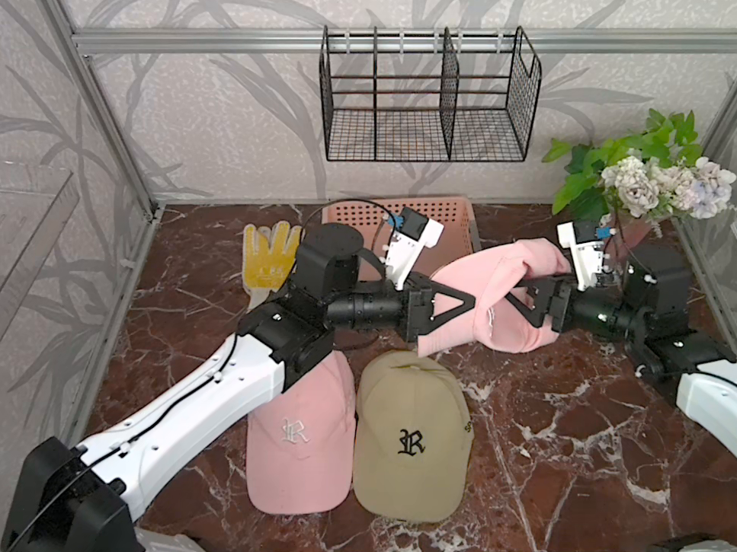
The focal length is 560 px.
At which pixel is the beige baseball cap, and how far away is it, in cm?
(414, 438), 83.1 cm
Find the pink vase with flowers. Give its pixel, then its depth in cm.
(647, 180), 85.2 cm
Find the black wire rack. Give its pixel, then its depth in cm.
(384, 97), 106.7 cm
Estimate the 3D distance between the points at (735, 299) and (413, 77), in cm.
75.8
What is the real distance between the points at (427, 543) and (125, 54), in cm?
95.2
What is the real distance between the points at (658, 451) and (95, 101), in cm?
114.1
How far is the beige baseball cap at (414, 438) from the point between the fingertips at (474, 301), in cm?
26.8
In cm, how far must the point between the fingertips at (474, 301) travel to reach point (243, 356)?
28.9
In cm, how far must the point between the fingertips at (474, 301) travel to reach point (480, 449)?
32.6
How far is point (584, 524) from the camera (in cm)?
82.4
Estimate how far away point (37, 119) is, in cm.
90.9
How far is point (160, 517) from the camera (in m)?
0.821
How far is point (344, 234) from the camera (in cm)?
59.4
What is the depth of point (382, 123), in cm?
110.5
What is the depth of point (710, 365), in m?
0.581
